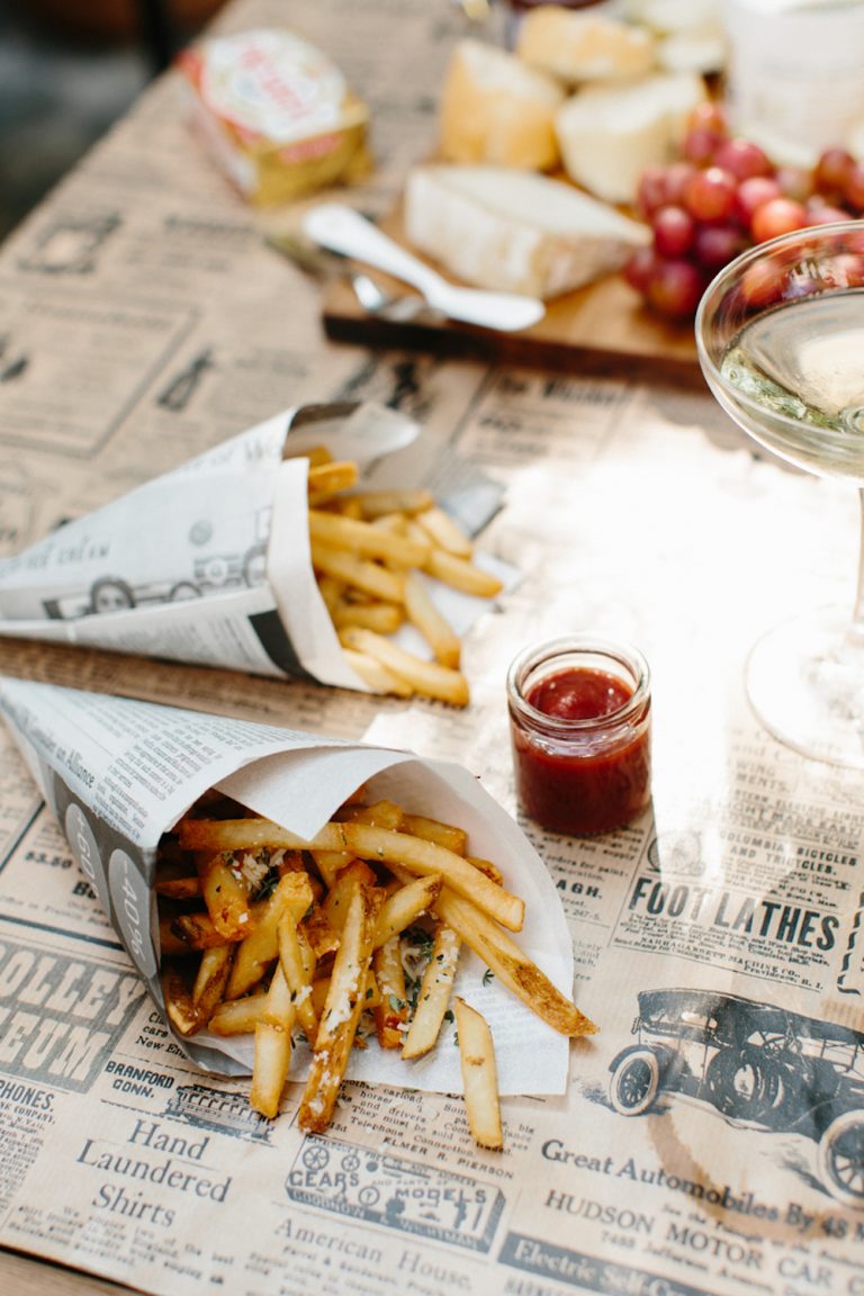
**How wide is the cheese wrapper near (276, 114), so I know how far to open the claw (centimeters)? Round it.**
The cheese wrapper near (276, 114): about 10cm.

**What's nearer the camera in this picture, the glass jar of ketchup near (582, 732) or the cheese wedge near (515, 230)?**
That would be the glass jar of ketchup.

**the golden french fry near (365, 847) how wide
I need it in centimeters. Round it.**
Best guess: 1cm.

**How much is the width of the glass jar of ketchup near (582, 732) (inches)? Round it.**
Around 2in, I'd say.

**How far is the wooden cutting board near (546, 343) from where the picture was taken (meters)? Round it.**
0.82m or so.

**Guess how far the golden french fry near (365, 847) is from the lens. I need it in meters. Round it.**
The golden french fry near (365, 847) sits about 0.62m away.

